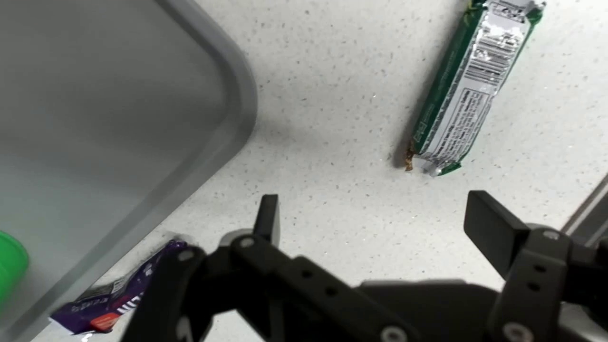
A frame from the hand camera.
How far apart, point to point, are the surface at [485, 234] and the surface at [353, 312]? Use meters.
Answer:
0.095 metres
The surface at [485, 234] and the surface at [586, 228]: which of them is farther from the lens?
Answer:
The surface at [586, 228]
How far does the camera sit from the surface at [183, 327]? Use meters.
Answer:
0.084 metres
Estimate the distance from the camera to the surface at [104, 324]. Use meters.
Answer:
0.310 metres
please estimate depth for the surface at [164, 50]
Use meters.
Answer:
0.229 metres
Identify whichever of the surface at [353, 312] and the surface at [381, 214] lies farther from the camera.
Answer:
The surface at [381, 214]
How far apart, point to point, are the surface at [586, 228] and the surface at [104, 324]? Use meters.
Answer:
0.444 metres
